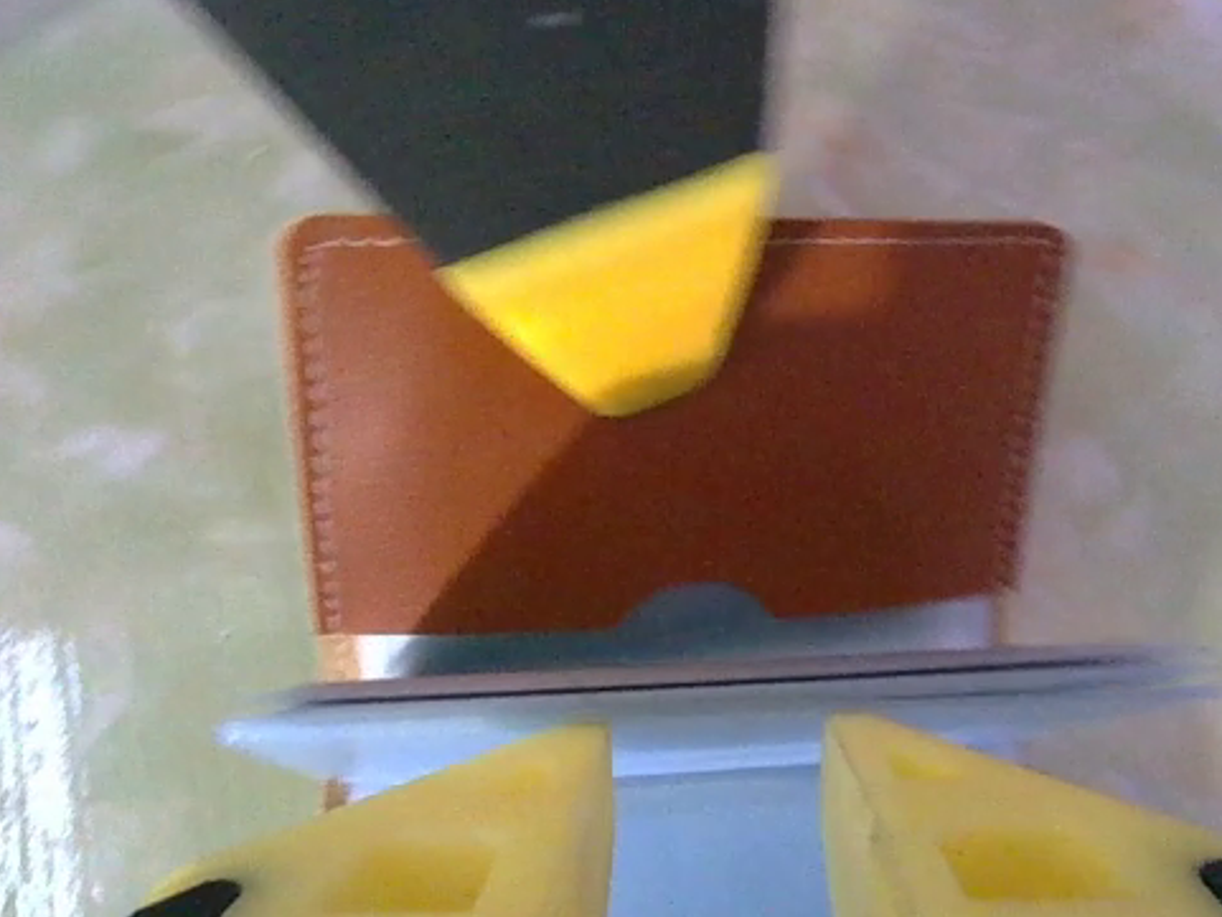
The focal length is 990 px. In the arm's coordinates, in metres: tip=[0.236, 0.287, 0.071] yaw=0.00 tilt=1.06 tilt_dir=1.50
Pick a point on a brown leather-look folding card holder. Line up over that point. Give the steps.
Brown leather-look folding card holder: pixel (842, 473)
Where the gripper would land: (678, 870)
Gap right in the image: about 0.021 m
Gap up in the image: about 0.045 m
Image right, in the arm's axes = (cos(yaw), sin(yaw)) = (cos(0.00), sin(0.00)) = (1.000, 0.000)
Image up, in the arm's axes = (-sin(yaw), cos(yaw)) = (0.000, 1.000)
Move = gap right * image right + gap up * image up = 0.021 * (1.000, 0.000) + 0.045 * (0.000, 1.000) = (0.021, 0.045) m
Goal = tip + move = (0.236, 0.287) + (0.021, 0.045) = (0.257, 0.332) m
Distance to move = sqrt(0.021^2 + 0.045^2) = 0.050 m
Already lined up (within 0.02 m)? 0.050 >= 0.02, so no
